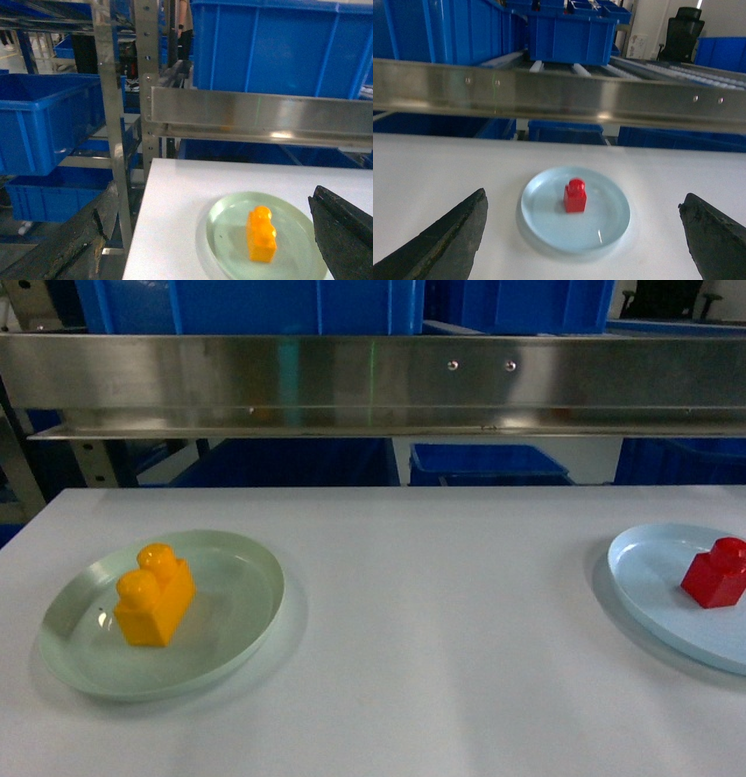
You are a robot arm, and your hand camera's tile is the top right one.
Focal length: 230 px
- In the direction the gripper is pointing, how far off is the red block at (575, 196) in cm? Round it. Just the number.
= 21
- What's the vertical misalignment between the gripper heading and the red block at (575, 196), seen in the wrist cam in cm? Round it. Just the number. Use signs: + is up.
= -19
